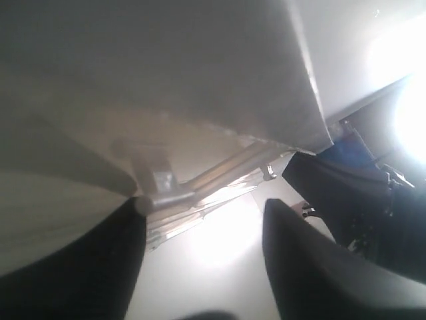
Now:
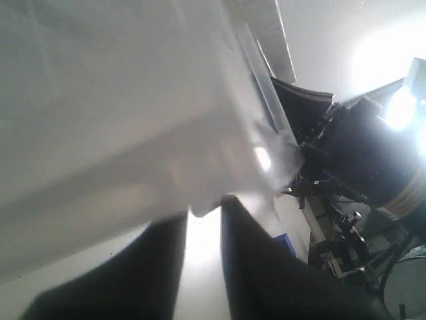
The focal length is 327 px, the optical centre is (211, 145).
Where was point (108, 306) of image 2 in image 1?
on the gripper
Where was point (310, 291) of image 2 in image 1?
on the gripper
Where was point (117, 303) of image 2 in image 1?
on the gripper
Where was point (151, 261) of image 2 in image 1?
on the gripper
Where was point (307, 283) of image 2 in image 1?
on the gripper
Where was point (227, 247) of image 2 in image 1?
on the gripper
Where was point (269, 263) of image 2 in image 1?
on the gripper
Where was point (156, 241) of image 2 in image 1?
on the gripper
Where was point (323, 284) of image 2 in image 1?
on the gripper
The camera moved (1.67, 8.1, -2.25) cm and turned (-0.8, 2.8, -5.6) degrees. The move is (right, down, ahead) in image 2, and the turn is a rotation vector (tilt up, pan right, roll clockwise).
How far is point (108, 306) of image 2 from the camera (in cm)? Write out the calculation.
Same point in image 1: it moves with the camera, so can't triangulate
Estimated depth ≈ 5.1 cm
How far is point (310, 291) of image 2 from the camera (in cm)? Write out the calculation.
Same point in image 1: it moves with the camera, so can't triangulate
Estimated depth ≈ 5.9 cm
